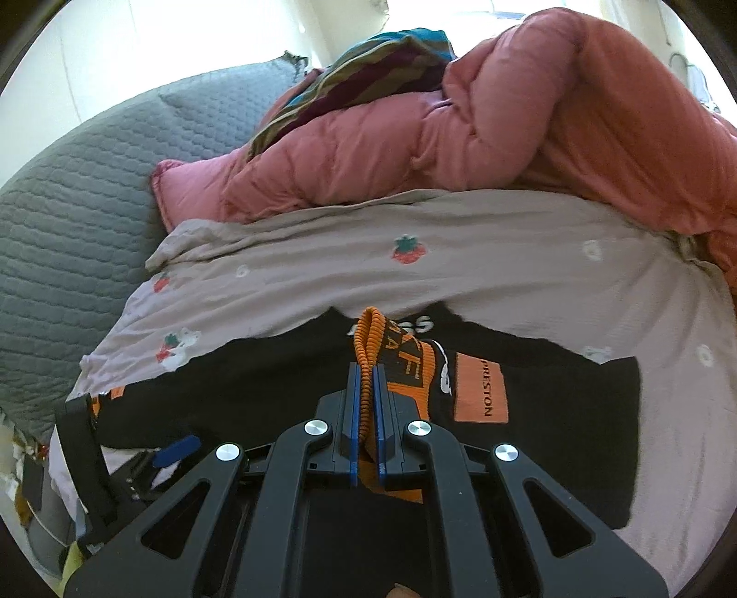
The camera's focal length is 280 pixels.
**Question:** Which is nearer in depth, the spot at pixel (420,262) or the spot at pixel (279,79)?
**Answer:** spot at pixel (420,262)

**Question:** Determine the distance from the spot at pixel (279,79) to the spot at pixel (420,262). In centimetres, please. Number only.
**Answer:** 148.7

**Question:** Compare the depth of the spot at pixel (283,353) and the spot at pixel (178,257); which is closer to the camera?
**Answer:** spot at pixel (283,353)

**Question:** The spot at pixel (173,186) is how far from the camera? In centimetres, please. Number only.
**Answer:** 64.9

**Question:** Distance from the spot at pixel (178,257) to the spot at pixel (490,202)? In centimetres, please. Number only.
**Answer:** 70.3

